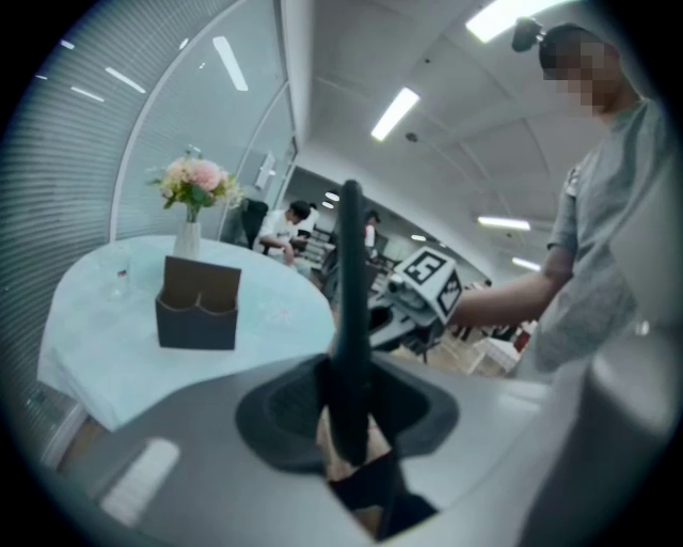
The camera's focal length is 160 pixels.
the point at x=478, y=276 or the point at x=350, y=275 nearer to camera point at x=350, y=275
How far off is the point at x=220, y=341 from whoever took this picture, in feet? 1
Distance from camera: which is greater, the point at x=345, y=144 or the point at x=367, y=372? point at x=345, y=144
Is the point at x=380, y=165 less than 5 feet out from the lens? No.
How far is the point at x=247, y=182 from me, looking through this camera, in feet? 5
